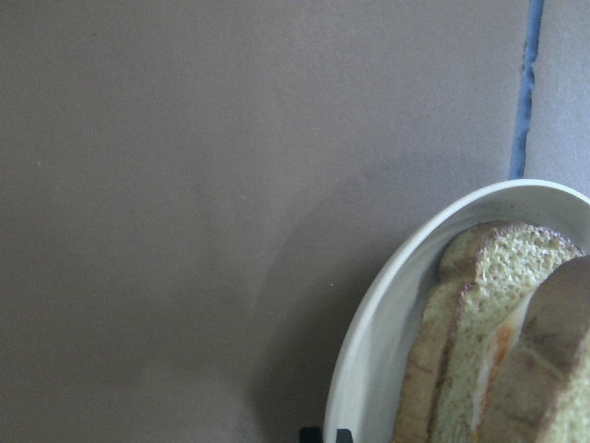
[request] Taking depth into account, what's the distance between the spot at pixel (9,49) and the spot at pixel (209,322)?
(a) 12.0 in
(b) 7.5 in
(c) 2.9 in
(d) 4.7 in
[reply] (d)
[request] What's the distance to the spot at pixel (498,372) from the camera position?
(a) 5.9 in
(b) 2.8 in
[reply] (a)
[request] Compute the depth of the spot at pixel (271,17) in camera coordinates.
(a) 7.0 in
(b) 1.5 in
(c) 4.2 in
(d) 2.5 in
[reply] (a)
[request] Does the spot at pixel (556,190) lie farther from the camera than the spot at pixel (9,49)?
(a) No
(b) Yes
[reply] (b)
[request] i need the depth for the spot at pixel (199,288)
(a) 3.4 in
(b) 6.5 in
(c) 12.2 in
[reply] (b)
[request] Please determine how far apart the spot at pixel (498,372) and the spot at pixel (409,221) are.
(a) 4.7 in
(b) 3.0 in
[reply] (b)
